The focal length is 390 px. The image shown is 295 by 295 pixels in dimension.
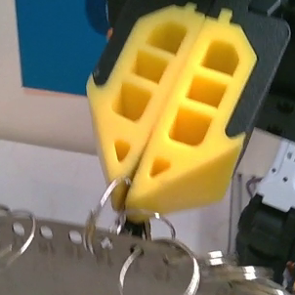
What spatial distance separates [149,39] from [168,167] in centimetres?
4.1

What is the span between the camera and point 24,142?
935mm

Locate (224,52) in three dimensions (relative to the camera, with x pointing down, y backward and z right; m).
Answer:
(-0.028, -0.118, 0.023)

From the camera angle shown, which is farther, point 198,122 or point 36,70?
point 36,70

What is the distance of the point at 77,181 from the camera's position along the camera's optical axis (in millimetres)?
775

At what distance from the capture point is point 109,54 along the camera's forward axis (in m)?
0.121

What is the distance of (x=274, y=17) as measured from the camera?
120mm

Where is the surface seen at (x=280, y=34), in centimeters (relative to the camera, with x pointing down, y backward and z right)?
(-3.2, -11.4, 3.8)

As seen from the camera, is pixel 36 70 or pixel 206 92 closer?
pixel 206 92

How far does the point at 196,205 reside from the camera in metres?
0.118

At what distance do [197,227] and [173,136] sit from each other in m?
0.583

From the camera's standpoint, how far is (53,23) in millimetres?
795

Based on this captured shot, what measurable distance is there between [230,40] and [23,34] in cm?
78.6

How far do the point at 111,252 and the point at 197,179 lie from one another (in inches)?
1.52

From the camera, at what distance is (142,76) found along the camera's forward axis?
12.3 centimetres

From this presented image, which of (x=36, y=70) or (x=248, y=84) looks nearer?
(x=248, y=84)

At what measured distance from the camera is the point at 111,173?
110mm

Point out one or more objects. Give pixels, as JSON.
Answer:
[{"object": "keyring", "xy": [91, 227]}]
